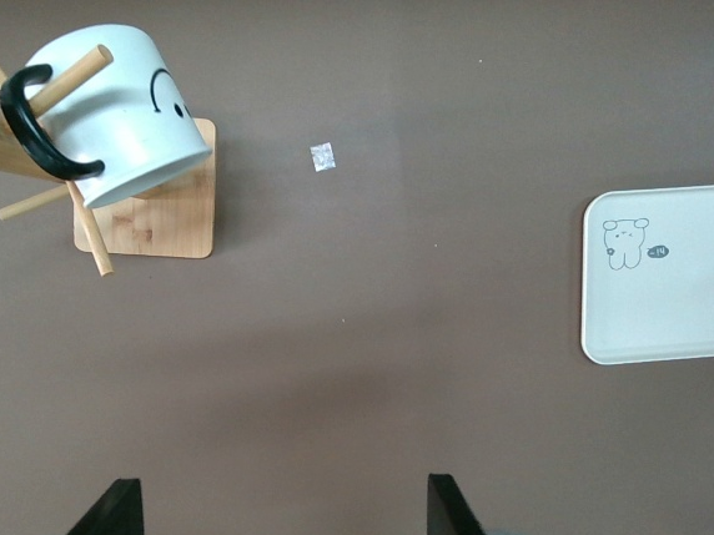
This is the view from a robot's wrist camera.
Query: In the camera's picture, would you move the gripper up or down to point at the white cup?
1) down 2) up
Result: 2
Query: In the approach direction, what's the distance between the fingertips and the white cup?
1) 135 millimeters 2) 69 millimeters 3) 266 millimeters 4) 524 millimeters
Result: 1
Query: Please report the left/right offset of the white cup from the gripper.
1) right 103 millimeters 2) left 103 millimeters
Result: 2
